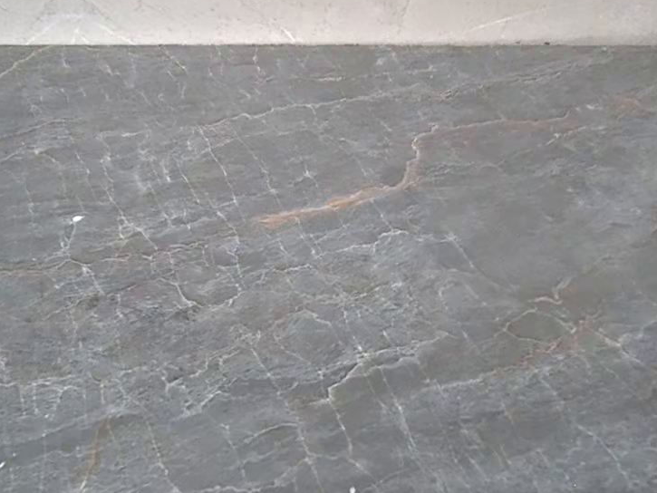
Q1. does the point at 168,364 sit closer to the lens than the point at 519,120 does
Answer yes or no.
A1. Yes

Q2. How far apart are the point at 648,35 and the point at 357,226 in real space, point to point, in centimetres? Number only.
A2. 32.0

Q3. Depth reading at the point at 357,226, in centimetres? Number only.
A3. 28.4

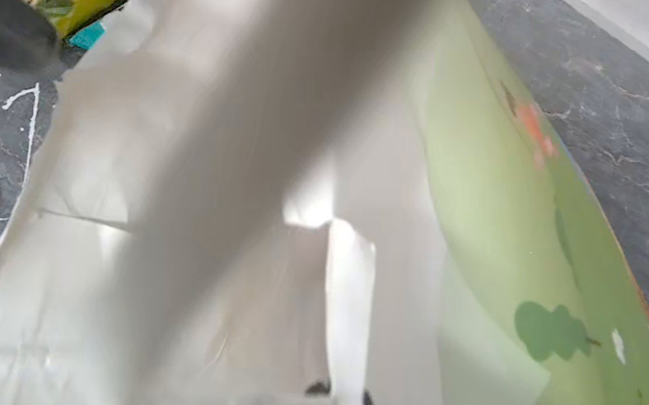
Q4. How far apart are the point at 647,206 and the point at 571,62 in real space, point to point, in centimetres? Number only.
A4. 12.0

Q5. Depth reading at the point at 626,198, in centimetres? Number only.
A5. 38.9

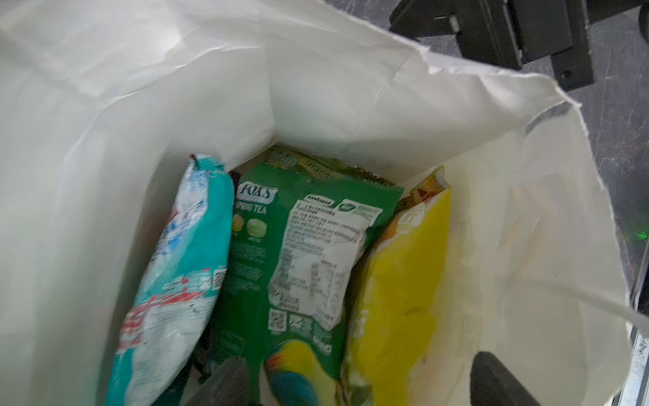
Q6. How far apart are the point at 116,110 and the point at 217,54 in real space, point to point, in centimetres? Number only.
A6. 4.2

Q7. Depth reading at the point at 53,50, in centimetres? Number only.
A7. 9.8

